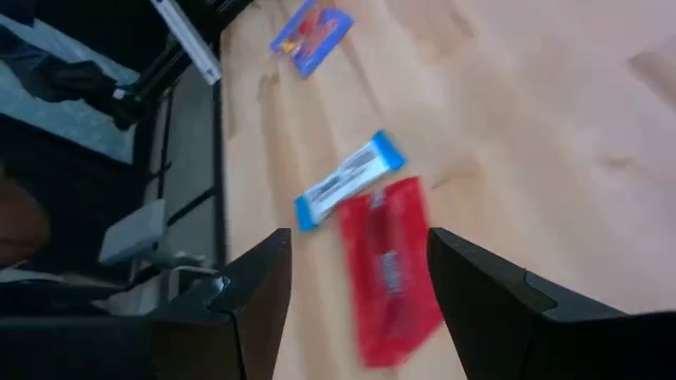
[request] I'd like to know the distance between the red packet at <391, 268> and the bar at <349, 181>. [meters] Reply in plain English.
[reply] That's roughly 0.071m.
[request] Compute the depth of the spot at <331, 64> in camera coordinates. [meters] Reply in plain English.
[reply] It's roughly 0.331m from the lens.
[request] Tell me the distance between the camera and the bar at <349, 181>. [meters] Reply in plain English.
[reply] It's roughly 0.249m from the lens.
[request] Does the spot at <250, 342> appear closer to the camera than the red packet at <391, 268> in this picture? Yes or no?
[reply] yes
